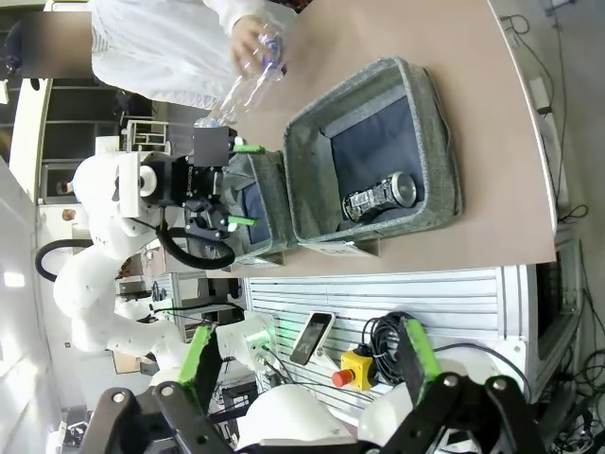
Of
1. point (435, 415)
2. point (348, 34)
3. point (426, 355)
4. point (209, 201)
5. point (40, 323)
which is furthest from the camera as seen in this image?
point (40, 323)

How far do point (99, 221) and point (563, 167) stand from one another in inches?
52.78

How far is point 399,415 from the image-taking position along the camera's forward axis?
373 millimetres

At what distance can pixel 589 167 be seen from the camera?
2.794 feet

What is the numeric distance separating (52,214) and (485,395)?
6397mm

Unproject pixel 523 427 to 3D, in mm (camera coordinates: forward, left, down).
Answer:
(78, -70, 62)

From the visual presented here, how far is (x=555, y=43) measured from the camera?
86.3 centimetres

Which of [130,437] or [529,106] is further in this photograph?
[529,106]

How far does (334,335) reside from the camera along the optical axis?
0.87m

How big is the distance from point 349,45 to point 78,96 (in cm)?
646.7

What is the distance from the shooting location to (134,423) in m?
0.10

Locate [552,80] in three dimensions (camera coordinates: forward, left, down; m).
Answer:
(0.916, -0.922, -0.560)

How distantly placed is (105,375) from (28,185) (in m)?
3.55

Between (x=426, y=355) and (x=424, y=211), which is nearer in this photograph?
(x=426, y=355)

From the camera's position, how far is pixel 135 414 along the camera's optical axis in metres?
0.10

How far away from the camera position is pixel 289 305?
1040 mm

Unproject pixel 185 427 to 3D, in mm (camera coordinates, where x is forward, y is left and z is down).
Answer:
(88, 36, 60)

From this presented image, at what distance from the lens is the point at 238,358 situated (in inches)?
42.69

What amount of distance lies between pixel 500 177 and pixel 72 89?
270.94 inches

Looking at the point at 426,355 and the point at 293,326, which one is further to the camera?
the point at 293,326

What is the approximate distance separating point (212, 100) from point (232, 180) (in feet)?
1.38

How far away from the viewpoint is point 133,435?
3.64 inches

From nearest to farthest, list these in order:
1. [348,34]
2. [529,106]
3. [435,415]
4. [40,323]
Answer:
[435,415], [529,106], [348,34], [40,323]
